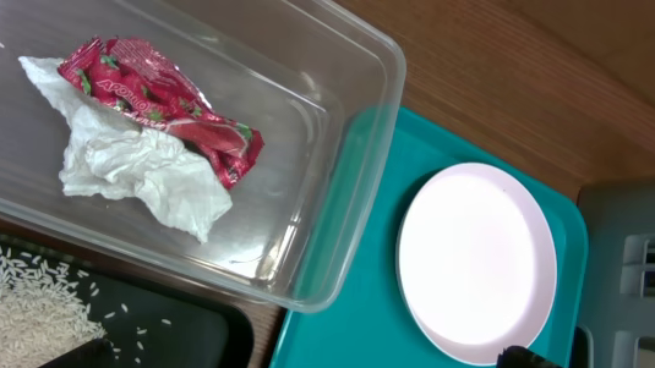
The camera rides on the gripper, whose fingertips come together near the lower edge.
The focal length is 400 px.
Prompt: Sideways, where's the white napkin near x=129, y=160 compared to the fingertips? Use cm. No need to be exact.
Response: left by 12

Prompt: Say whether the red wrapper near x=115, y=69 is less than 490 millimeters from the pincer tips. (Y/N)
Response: Y

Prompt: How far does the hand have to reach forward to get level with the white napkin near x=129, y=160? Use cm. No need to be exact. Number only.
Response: 18

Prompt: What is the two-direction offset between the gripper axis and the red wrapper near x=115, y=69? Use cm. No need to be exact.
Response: left by 12, then up by 5

